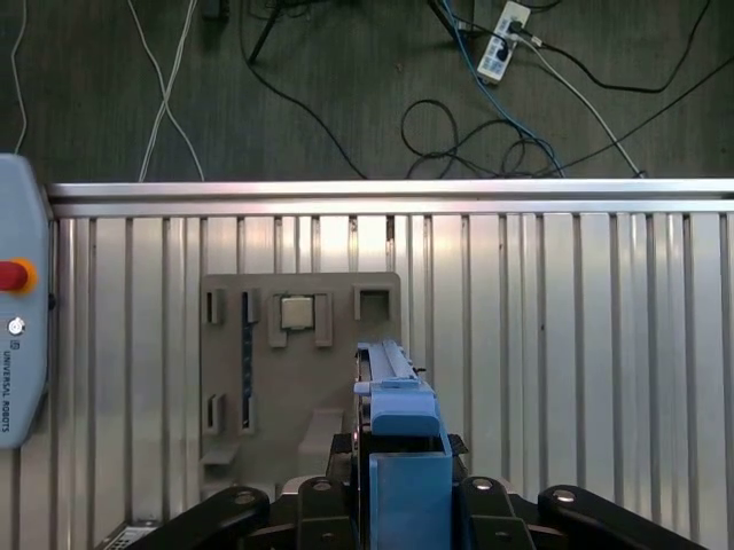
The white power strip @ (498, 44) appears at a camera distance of 131.8 cm.
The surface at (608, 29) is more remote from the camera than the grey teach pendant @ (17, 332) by 90.8 cm.
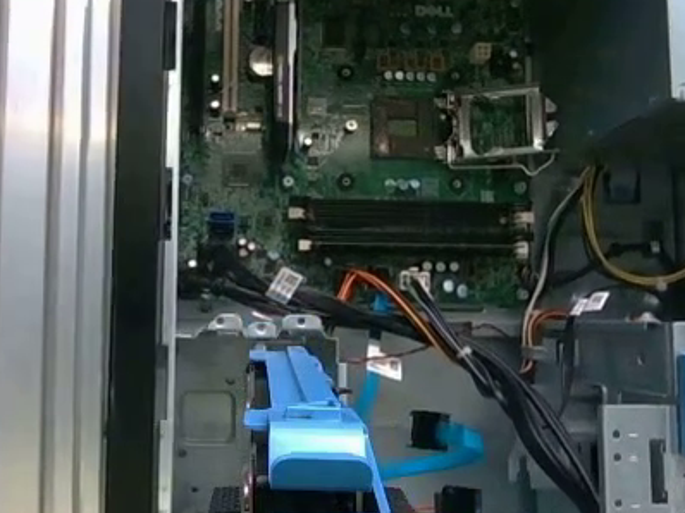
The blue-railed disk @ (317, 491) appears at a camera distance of 11.8 cm.
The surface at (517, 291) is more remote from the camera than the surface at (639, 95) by 10.0 cm.
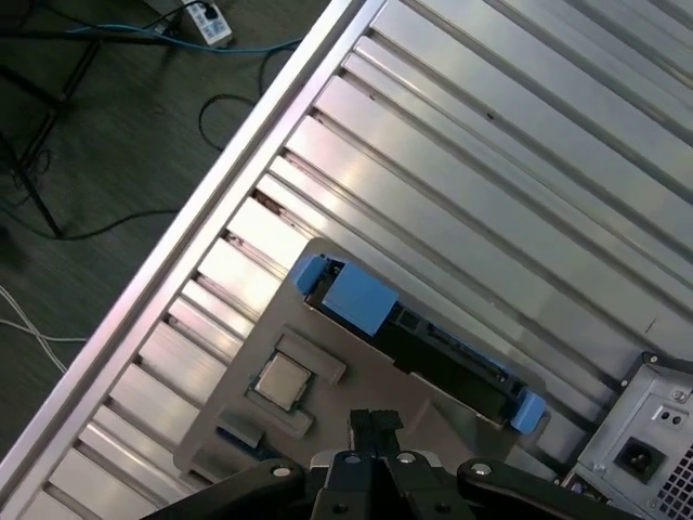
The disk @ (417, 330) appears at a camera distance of 18.3 cm.
